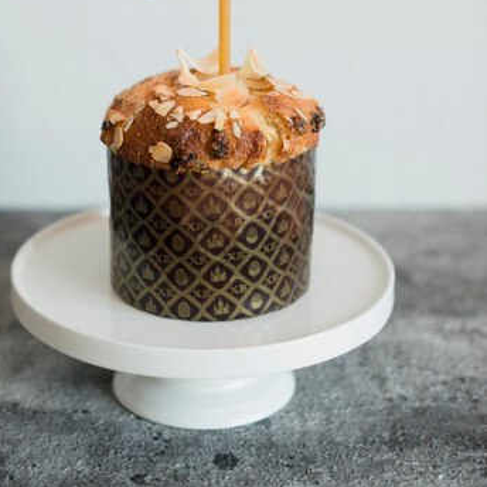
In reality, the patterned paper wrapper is 13.0 centimetres wide.
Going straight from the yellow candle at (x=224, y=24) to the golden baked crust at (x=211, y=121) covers 7.5 centimetres.
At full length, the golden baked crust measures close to 14.1 centimetres.
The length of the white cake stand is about 24.0 centimetres.
